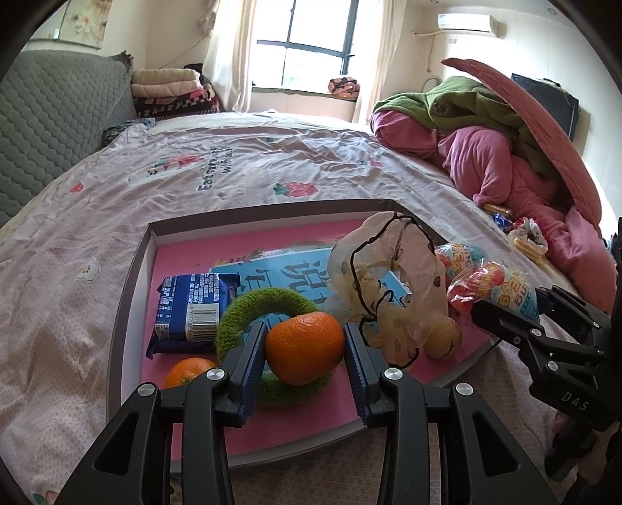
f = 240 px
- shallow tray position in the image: (128,295)
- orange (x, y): (304,347)
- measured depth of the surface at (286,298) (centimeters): 15.3
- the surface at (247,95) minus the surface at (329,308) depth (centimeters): 178.8
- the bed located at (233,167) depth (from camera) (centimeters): 40.9
